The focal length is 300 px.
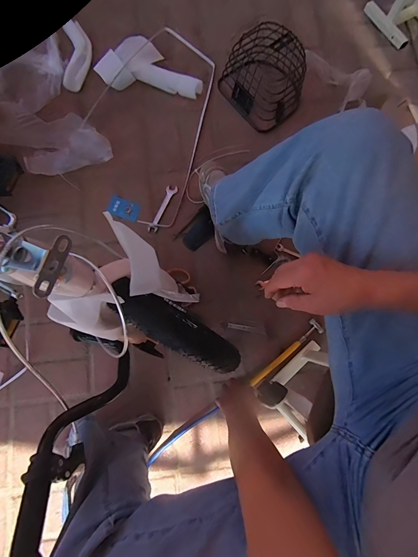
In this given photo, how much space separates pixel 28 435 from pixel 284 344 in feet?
2.241

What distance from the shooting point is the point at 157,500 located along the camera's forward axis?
40.4cm

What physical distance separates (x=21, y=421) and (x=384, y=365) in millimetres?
813

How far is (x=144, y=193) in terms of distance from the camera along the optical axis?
33.71 inches

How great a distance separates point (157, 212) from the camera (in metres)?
0.842

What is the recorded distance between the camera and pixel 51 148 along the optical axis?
0.868m

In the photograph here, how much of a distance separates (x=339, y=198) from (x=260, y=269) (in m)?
0.455

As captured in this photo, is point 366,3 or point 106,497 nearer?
point 106,497

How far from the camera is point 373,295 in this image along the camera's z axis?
1.070 ft

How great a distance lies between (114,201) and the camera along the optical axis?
32.80 inches

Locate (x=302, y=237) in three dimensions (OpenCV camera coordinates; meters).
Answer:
(0.134, -0.060, 0.427)

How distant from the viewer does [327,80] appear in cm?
96.2

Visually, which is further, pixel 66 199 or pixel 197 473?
pixel 66 199

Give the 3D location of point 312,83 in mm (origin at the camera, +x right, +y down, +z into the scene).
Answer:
(326, -611, 926)

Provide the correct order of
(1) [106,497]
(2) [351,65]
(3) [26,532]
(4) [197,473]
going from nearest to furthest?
(3) [26,532]
(1) [106,497]
(4) [197,473]
(2) [351,65]

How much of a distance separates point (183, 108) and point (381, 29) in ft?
2.433

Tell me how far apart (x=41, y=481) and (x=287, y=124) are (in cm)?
103.8

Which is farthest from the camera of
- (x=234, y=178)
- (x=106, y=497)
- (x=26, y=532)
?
(x=234, y=178)

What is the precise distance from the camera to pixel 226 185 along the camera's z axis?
0.622 m

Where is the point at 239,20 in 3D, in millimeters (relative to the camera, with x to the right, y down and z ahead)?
(103, -877, 1003)

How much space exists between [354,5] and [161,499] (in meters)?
1.483

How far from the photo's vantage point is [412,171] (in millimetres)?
336

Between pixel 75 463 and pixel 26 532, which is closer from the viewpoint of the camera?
pixel 26 532
